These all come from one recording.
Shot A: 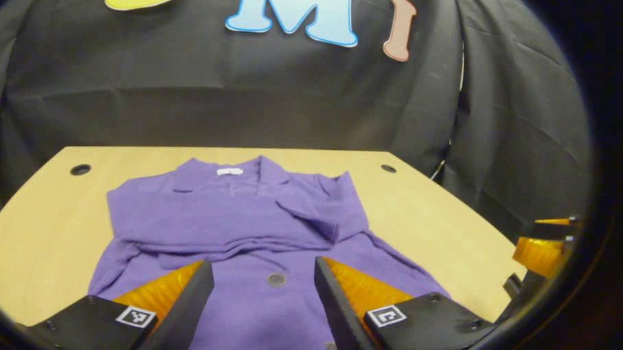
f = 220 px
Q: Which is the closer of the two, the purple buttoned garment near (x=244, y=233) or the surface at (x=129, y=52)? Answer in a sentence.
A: Pretty sure it's the purple buttoned garment near (x=244, y=233).
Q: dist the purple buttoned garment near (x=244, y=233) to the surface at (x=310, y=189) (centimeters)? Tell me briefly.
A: Around 23.1 cm.
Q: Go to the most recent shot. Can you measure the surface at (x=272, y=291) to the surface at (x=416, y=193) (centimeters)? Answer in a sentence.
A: It's about 51.1 cm.
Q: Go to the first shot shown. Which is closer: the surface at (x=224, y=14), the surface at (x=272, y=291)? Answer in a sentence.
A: The closer one is the surface at (x=272, y=291).
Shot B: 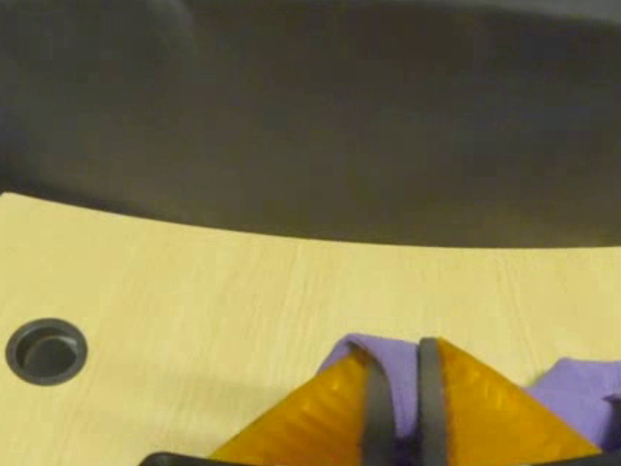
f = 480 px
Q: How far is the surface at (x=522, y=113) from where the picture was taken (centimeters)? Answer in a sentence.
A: Its depth is about 25.8 cm.
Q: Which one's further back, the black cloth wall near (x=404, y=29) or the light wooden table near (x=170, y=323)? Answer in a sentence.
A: The light wooden table is further.
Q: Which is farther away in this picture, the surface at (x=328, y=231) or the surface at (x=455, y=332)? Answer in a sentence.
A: I think the surface at (x=328, y=231).
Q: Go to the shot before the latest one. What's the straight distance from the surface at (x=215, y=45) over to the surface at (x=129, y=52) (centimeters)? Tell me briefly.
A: Straight line: 26.6 cm.
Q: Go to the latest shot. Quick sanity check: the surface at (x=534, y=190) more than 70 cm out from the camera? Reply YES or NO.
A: NO.
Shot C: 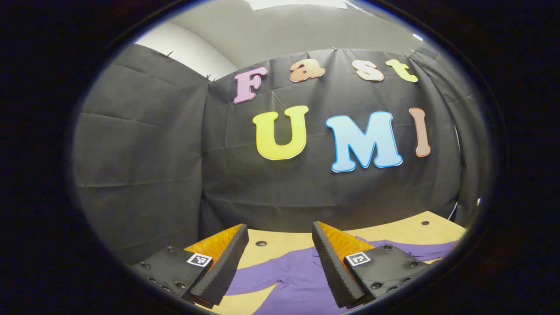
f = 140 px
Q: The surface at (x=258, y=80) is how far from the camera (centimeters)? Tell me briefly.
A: Around 97.4 cm.
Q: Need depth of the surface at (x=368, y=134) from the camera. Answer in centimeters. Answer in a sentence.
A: That's 62.2 cm.
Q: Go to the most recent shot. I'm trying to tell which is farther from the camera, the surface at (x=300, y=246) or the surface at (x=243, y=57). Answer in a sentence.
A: I'd go with the surface at (x=243, y=57).
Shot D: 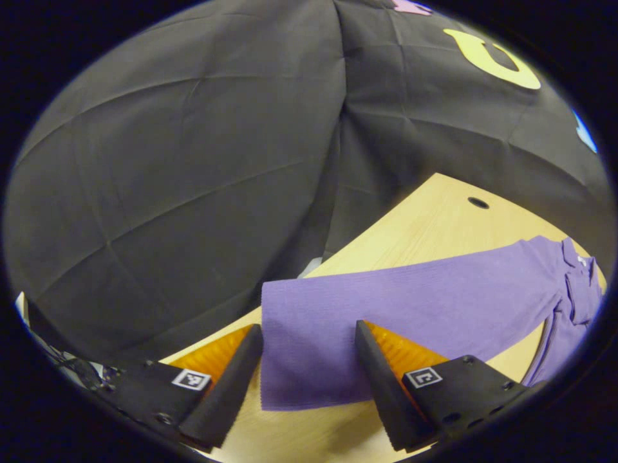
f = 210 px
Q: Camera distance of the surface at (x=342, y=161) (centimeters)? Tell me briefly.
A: Depth: 87.2 cm.
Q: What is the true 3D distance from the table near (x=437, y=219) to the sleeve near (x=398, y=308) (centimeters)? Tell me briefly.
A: Somewhere around 21.1 cm.
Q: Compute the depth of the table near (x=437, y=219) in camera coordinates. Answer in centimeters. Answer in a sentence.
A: The table near (x=437, y=219) sits about 29.2 cm away.
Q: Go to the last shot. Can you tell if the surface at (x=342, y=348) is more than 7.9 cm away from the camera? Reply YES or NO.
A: YES.
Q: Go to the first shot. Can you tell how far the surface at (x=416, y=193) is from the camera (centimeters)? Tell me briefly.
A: Approximately 59.2 cm.
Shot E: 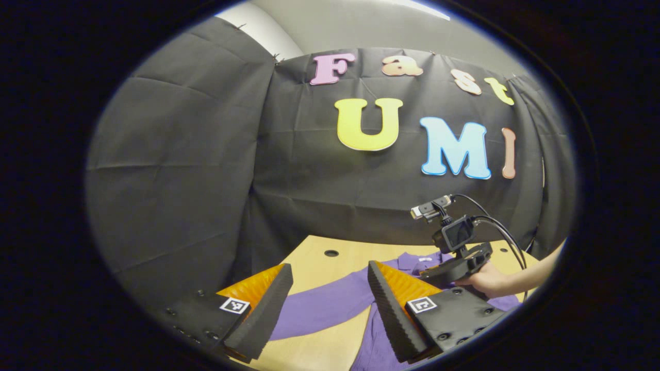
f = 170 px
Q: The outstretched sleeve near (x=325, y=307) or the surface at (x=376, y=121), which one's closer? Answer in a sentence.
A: The outstretched sleeve near (x=325, y=307) is in front.
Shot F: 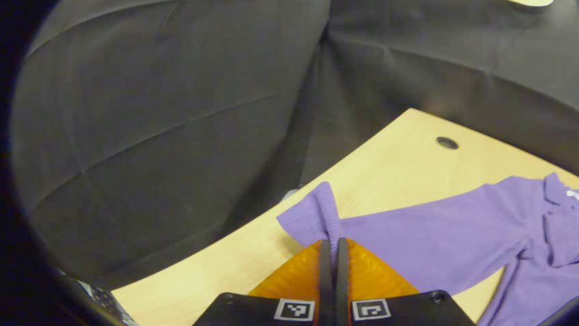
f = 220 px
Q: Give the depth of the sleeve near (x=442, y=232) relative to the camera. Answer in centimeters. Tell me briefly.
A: Depth: 21.8 cm.
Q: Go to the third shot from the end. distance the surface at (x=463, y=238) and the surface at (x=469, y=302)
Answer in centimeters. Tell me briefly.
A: Roughly 13.3 cm.
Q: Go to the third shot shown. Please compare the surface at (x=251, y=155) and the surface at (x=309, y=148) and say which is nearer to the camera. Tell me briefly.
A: Should be the surface at (x=309, y=148).
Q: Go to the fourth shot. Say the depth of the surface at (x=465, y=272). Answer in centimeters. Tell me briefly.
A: Looks like 18.7 cm.
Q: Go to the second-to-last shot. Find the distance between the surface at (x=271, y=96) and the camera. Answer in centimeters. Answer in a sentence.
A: The surface at (x=271, y=96) sits about 99.6 cm away.
